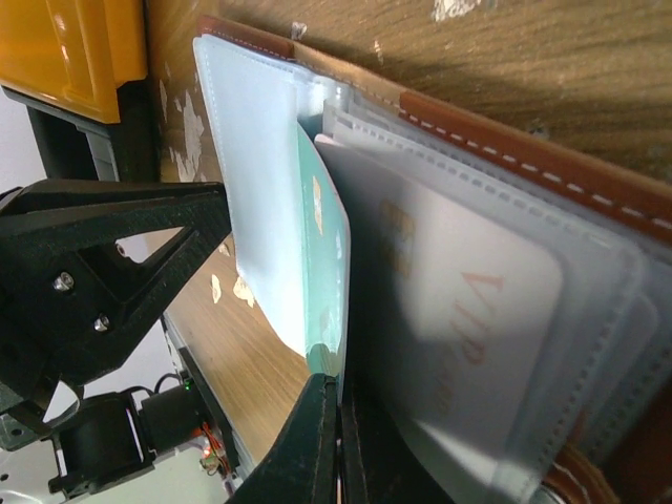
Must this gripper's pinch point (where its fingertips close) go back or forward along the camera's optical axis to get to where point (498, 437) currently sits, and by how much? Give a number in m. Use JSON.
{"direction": "back", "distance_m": 0.027}

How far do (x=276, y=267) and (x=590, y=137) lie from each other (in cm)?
10.7

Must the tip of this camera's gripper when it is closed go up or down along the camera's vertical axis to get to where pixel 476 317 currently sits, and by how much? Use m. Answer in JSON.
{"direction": "up", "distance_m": 0.023}

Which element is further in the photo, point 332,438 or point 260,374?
point 260,374

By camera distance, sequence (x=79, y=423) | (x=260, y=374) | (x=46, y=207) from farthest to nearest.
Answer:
1. (x=79, y=423)
2. (x=260, y=374)
3. (x=46, y=207)

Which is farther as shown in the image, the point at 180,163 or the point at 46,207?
the point at 180,163

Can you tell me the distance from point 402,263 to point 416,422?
0.037 meters

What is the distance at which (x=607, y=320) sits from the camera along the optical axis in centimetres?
5.0

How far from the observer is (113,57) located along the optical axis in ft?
0.743

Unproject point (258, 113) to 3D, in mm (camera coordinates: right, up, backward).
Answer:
(-22, 39, -116)

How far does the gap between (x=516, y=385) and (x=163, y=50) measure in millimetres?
232

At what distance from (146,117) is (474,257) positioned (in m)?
0.287

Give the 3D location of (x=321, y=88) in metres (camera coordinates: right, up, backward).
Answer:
(-0.003, 0.036, -0.089)

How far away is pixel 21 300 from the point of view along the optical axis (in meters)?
0.137

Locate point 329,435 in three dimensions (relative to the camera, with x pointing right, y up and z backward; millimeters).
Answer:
(-1, -30, -68)

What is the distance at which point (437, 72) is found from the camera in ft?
0.219

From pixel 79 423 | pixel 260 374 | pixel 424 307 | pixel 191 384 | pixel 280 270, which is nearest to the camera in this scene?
pixel 424 307

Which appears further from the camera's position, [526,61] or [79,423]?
[79,423]

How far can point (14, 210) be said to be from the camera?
6.07 inches

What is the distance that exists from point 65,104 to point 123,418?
316 millimetres

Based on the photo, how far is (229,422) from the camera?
388mm

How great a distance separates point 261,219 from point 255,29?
57 millimetres

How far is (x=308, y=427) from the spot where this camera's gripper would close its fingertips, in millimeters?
29

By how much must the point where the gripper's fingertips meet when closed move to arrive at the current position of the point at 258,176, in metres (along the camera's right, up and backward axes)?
(-0.025, 0.057, -0.034)

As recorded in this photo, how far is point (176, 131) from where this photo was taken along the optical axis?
0.239 metres

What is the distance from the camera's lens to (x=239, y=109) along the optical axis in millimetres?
125

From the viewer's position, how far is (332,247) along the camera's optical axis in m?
0.089
